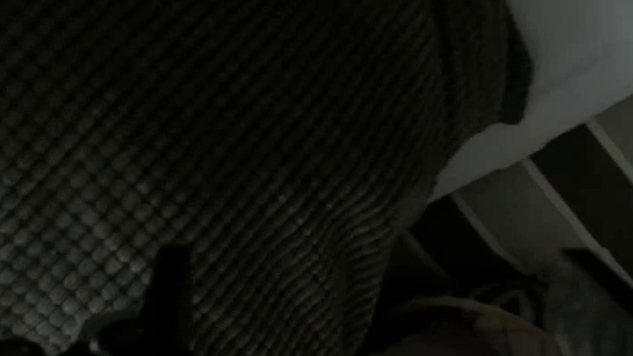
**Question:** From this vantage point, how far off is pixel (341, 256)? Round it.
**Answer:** 47 cm.

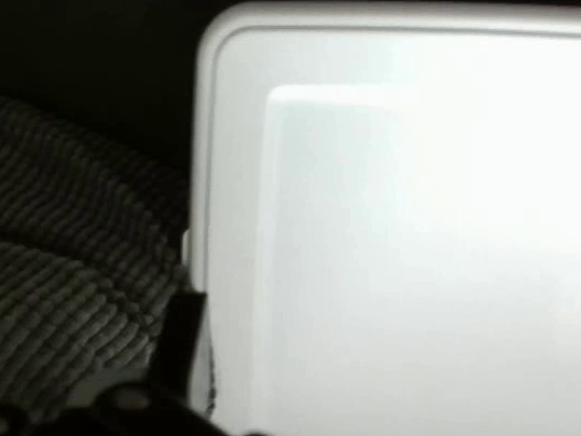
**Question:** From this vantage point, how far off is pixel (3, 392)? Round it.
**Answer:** 46 cm.

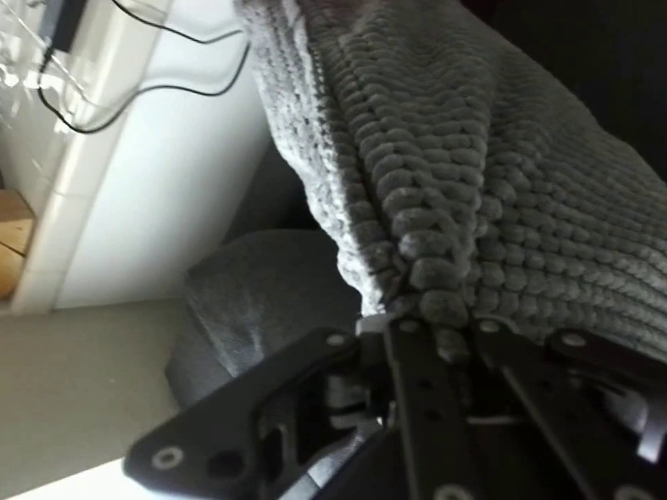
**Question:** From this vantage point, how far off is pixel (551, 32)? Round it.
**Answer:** 80 cm.

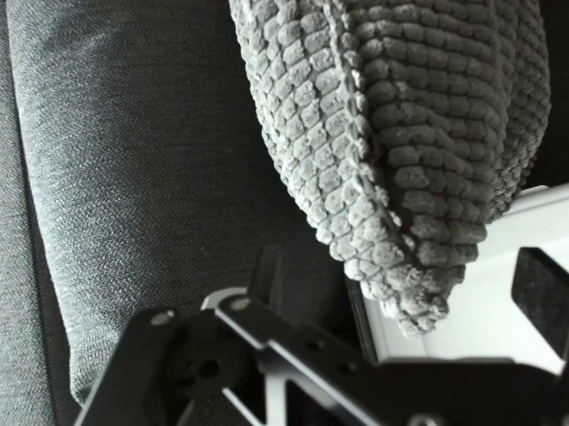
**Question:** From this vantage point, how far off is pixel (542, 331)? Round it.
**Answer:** 13 cm.

